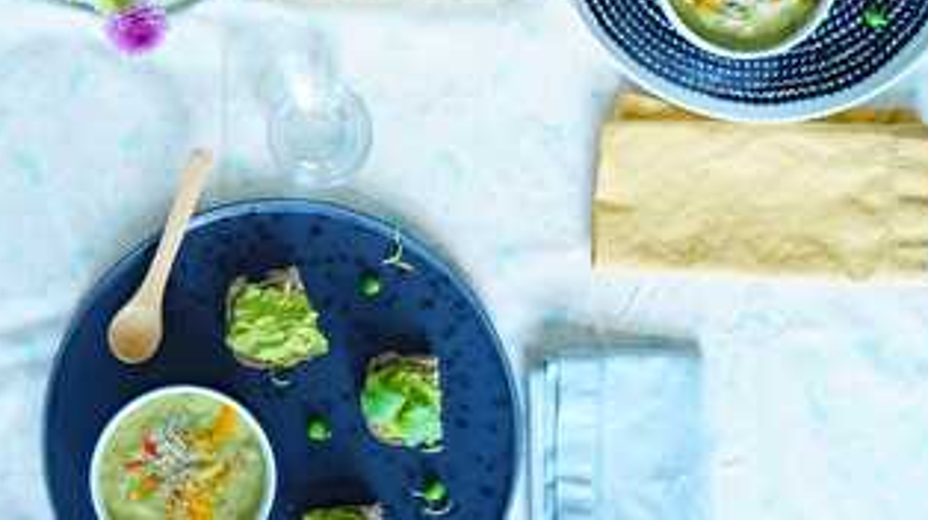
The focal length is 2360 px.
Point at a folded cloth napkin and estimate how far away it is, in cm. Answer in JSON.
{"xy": [763, 193], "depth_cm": 138.2}
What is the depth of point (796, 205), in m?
1.38
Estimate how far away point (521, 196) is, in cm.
139.9
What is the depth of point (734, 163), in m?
1.38
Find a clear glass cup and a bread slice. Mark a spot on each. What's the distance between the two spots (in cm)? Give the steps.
Clear glass cup: at (314, 119), depth ≈ 139.3 cm
Bread slice: at (267, 279), depth ≈ 137.1 cm
Difference across the image ≈ 9.7 cm
Depth difference = 139.3 - 137.1 = 2.2 cm
Straight-line distance = √(difference across the image² + depth difference²) = √(9.7² + 2.2²) = 9.9 cm
